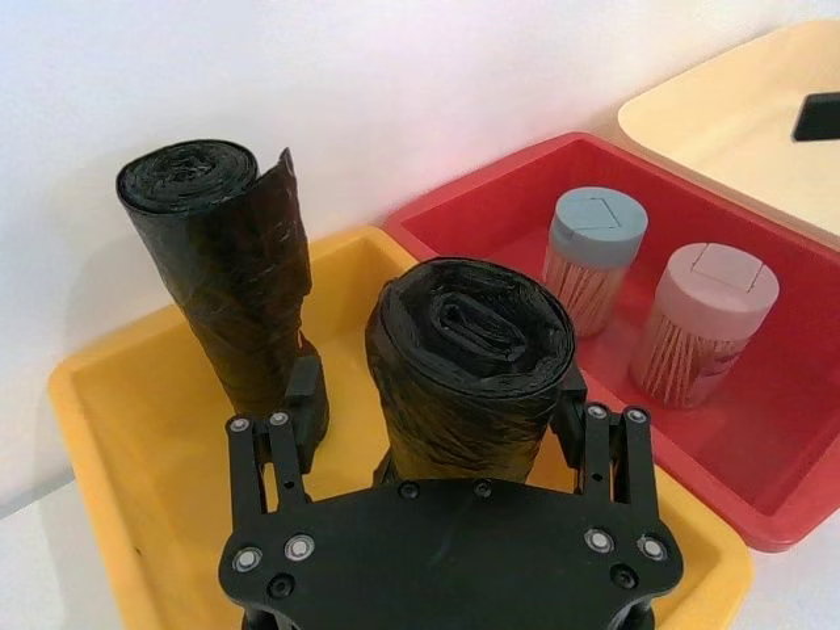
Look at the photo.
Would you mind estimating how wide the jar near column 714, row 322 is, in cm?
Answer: 4.8
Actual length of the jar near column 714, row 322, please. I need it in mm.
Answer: 87
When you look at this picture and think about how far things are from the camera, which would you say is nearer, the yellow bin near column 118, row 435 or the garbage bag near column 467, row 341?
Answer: garbage bag
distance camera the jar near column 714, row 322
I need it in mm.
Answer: 237
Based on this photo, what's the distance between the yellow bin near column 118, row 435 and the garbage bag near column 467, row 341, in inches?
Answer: 8.1
